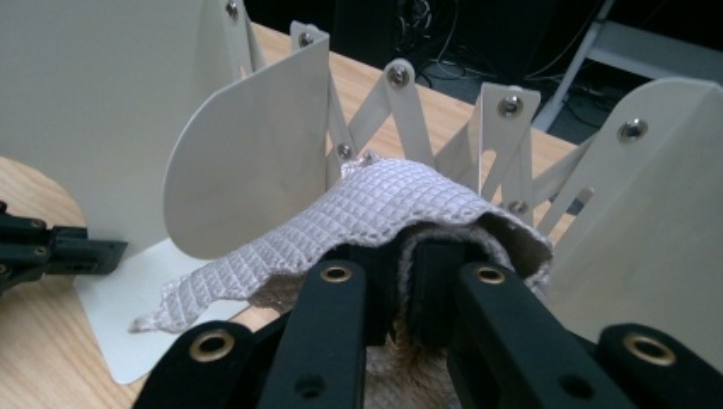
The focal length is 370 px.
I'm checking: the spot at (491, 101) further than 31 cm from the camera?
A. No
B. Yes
A

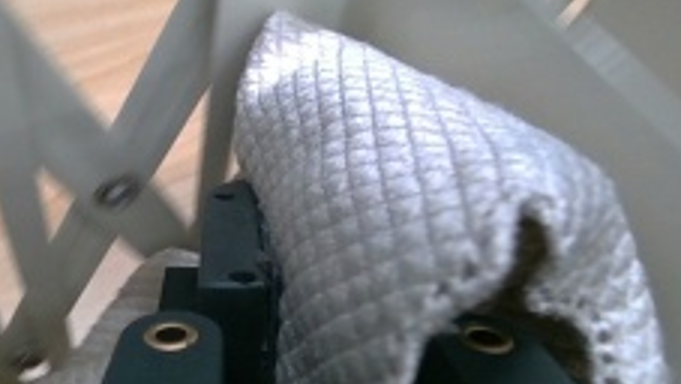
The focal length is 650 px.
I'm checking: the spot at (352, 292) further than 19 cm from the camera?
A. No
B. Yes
A

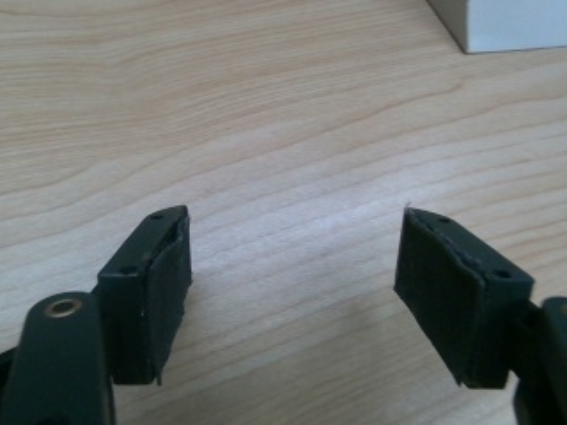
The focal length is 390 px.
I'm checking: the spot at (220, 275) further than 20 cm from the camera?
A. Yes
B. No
B

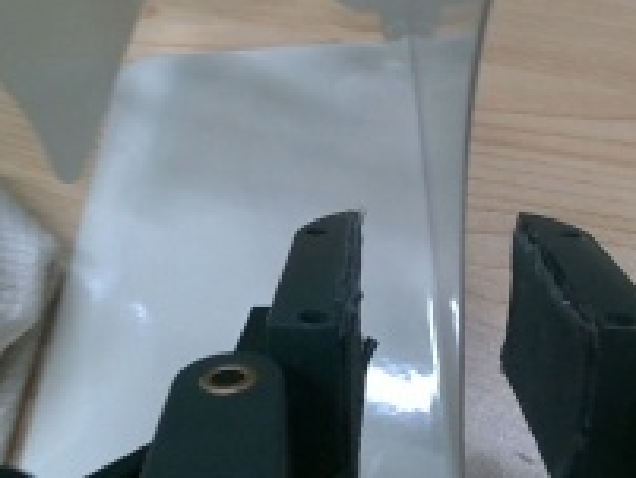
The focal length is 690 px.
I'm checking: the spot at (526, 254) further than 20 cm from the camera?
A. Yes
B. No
B

